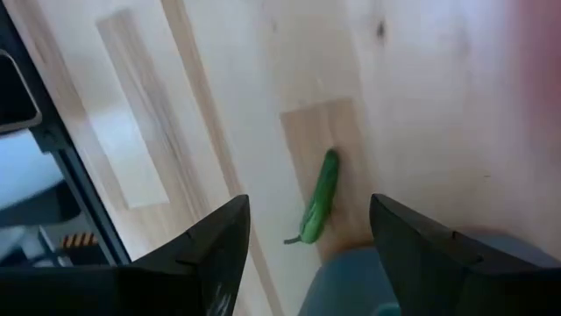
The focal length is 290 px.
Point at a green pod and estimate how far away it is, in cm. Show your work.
Position in the image: (319, 198)
Edges: (301, 241), (340, 159)
Size in the image = sqrt((340 - 301)**2 + (241 - 159)**2) = 91 px
Actual size ~ 5.1 cm
Distance from the camera = focal length * actual size / size in the image = 290 * 5.1 / 91 = 16.3 cm
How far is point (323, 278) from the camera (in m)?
0.155
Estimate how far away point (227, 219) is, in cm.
8.2
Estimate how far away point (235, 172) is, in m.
0.165
